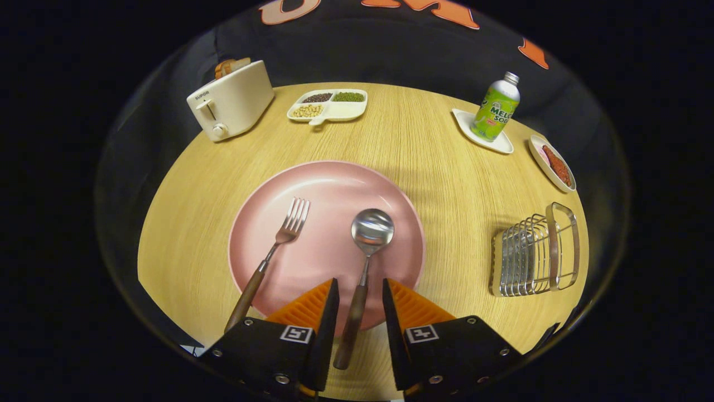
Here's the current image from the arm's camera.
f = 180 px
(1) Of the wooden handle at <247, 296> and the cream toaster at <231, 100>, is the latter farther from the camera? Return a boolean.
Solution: True
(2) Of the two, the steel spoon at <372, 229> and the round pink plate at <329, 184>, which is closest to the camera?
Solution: The steel spoon.
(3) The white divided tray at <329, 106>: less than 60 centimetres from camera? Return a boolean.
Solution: True
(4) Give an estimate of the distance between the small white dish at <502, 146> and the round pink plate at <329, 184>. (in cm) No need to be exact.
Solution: 36 centimetres.
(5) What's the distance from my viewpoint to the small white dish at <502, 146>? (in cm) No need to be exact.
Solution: 28 centimetres.
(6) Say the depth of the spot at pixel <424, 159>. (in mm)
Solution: 258 millimetres.
